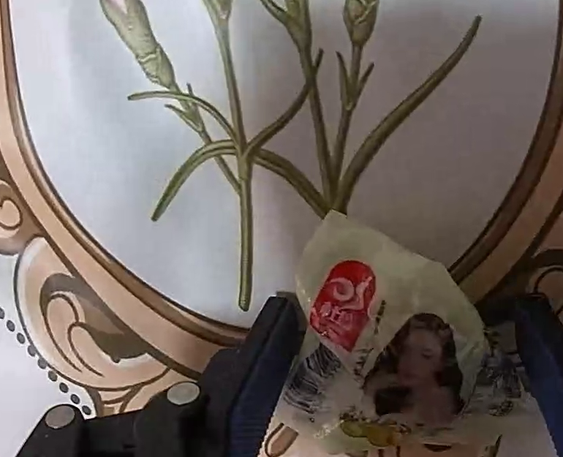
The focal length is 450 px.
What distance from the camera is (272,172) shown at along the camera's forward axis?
112mm

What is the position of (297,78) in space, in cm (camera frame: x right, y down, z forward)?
(0.3, -3.6, 10.4)

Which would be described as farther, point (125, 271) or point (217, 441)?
point (125, 271)

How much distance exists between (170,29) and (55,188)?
0.056 metres

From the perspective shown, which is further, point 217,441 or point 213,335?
point 213,335

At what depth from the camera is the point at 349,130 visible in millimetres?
107

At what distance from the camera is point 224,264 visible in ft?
0.394

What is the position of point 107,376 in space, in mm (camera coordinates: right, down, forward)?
(-59, 48, 134)

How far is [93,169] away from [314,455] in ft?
0.346

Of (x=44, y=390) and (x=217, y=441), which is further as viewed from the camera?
(x=44, y=390)

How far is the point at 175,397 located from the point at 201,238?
0.049m

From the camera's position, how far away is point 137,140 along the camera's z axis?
0.374 feet

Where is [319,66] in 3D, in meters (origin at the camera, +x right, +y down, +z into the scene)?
(0.008, -0.038, 0.103)

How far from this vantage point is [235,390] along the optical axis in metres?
0.083

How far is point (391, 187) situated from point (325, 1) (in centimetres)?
4.9

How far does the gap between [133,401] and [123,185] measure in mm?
69

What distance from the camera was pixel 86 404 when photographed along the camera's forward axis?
0.450 feet

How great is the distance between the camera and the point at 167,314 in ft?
0.416

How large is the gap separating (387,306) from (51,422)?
7.3cm

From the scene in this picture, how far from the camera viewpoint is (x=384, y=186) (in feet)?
0.358

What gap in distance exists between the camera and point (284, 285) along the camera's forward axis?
0.118 meters
